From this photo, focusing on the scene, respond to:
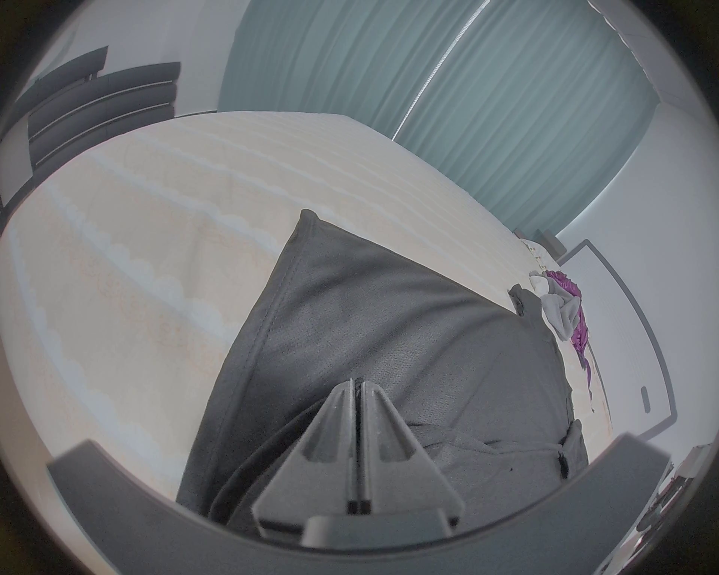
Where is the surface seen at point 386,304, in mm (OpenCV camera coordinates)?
(23, 14, 157)

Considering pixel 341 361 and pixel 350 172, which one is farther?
pixel 350 172

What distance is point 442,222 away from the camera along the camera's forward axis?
38.1 centimetres

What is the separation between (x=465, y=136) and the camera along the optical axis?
107.1 cm

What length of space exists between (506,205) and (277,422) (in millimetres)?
1975

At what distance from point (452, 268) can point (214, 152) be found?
0.376 metres

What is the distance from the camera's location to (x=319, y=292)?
136mm

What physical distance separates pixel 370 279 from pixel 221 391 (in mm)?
132

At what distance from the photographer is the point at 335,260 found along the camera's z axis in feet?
0.517

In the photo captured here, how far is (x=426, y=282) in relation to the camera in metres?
0.199

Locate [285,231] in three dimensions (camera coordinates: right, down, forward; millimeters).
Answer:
(-65, -49, 162)

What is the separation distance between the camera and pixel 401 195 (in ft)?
1.177

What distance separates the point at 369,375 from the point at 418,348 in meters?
0.050

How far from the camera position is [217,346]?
9.0 centimetres

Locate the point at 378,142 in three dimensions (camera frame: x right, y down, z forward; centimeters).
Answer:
(8.6, -62.2, 71.0)

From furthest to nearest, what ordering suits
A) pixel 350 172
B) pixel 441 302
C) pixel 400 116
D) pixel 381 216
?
1. pixel 400 116
2. pixel 350 172
3. pixel 381 216
4. pixel 441 302

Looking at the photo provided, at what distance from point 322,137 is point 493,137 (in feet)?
4.664

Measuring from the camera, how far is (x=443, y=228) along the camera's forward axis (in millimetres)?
360

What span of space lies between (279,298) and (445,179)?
111.0 cm

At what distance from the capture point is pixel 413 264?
20.7 cm

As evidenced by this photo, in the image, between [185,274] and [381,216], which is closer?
[185,274]

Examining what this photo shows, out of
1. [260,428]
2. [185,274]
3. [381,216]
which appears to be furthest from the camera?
[381,216]

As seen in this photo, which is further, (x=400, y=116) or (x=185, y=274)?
(x=400, y=116)
